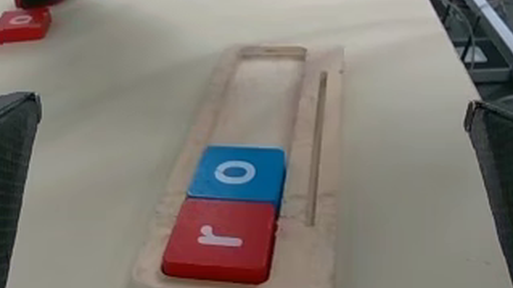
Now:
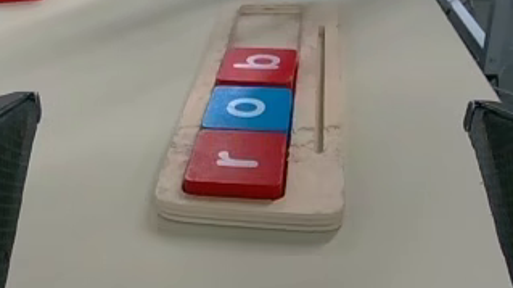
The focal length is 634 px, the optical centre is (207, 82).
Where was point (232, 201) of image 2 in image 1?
[213, 285]
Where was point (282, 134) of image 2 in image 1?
[271, 205]
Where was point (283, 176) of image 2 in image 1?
[269, 256]
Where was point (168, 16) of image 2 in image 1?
[167, 59]
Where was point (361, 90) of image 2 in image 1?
[362, 147]
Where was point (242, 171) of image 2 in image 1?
[224, 251]
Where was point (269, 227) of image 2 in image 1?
out of view
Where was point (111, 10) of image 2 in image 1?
[110, 52]
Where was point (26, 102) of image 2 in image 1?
on the gripper
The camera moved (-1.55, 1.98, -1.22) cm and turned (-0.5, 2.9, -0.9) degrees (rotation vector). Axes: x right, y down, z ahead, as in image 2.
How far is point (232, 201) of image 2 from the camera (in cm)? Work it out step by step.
Same point in image 1: (213, 285)
Lens distortion: small
Corrected for the turn = (213, 285) rotated by (0.5, -2.9, 0.9) degrees = (178, 279)
Disparity in y = 279 − 201 = 78 px
Pixels from centre = 279 − 82 = 197 px
Depth = (focal length × move down − pixels from centre × move ahead) / disparity = (634 × 1.98 − 197 × (-1.22)) / 78 = (1255.32 − (-240.34)) / 78 = 1495.66 / 78 = 19.2 cm
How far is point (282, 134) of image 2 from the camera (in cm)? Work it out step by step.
Same point in image 1: (271, 205)
Lens distortion: small
Corrected for the turn = (271, 205) rotated by (0.5, -2.9, 0.9) degrees = (237, 200)
Disparity in y = 200 − 134 = 66 px
Pixels from centre = 200 − 82 = 118 px
Depth = (focal length × move down − pixels from centre × move ahead) / disparity = (634 × 1.98 − 118 × (-1.22)) / 66 = (1255.32 − (-143.96)) / 66 = 1399.28 / 66 = 21.2 cm
